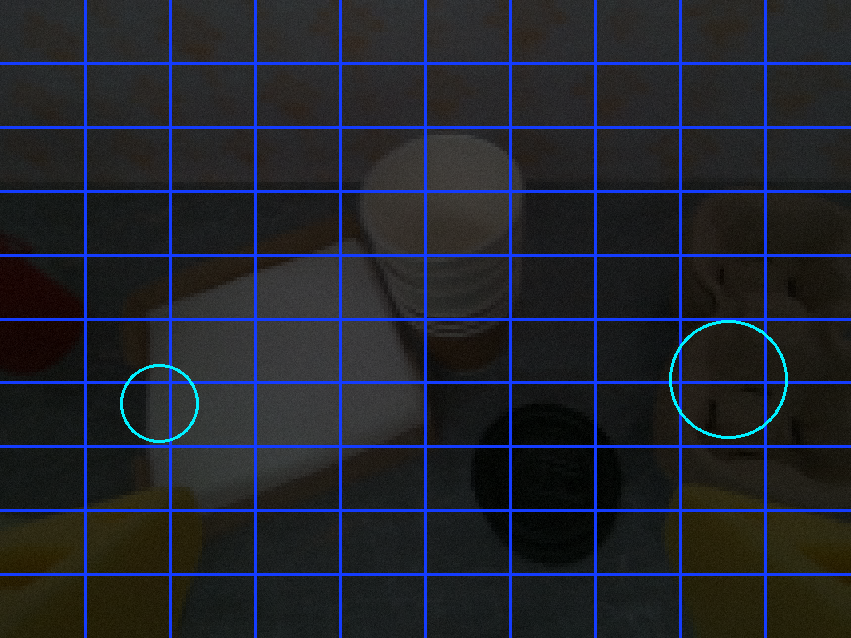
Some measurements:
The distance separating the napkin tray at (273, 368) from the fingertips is 34.5 cm.
